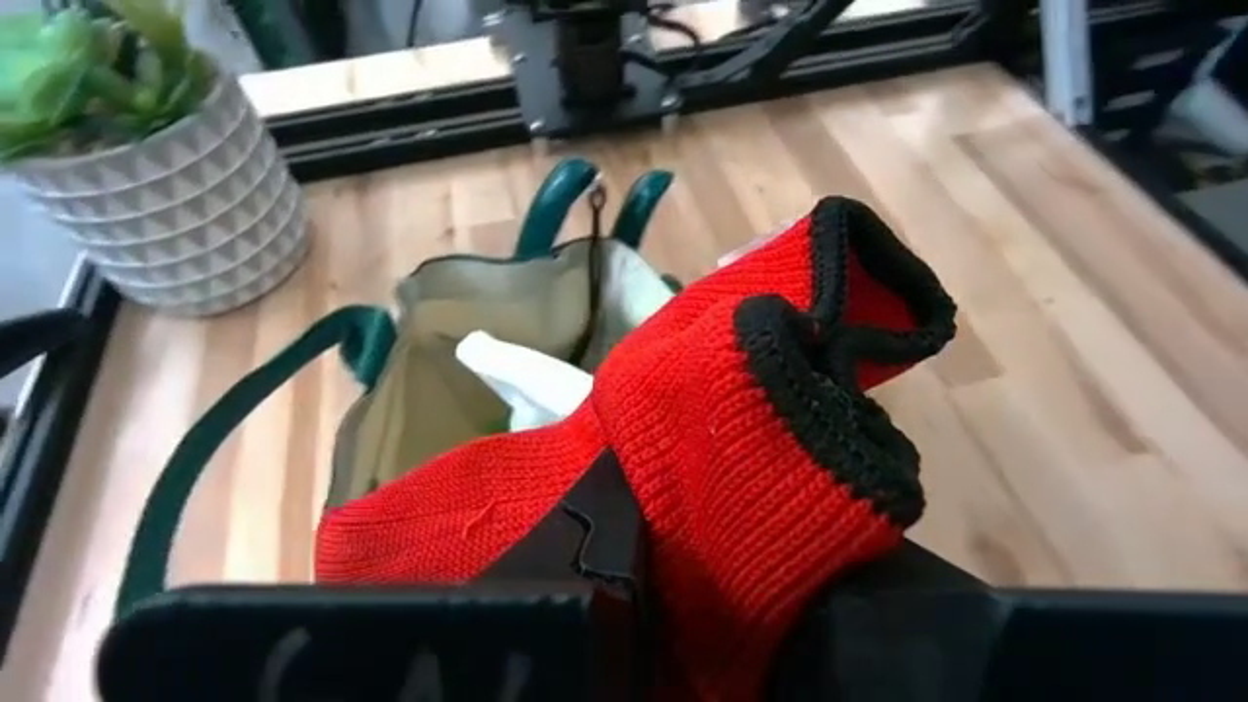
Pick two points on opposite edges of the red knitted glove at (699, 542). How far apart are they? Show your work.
Actual size ≈ 4.4 cm
Opposite edges: (595, 376), (771, 657)
Size in pixels = √((771 − 595)² + (657 − 376)²) = 332 px
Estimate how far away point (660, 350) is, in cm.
8.4
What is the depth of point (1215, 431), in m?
0.343
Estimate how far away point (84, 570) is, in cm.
32.1
